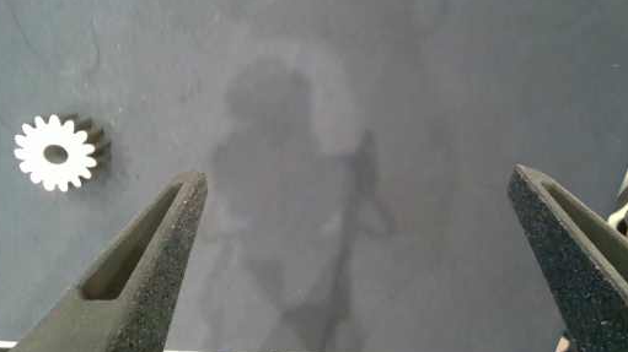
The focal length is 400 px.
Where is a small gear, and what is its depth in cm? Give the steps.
Position in the image: (63, 147)
Edges: (60, 119), (64, 190)
Apparent size = √((64 - 60)² + (190 - 119)²) = 71 px
True size ≈ 4.8 cm
Distance = focal length × true size / apparent size = 400 × 4.8 / 71 = 27.0 cm
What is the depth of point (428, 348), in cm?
39.7
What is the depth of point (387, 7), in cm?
29.3
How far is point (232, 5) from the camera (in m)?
0.279
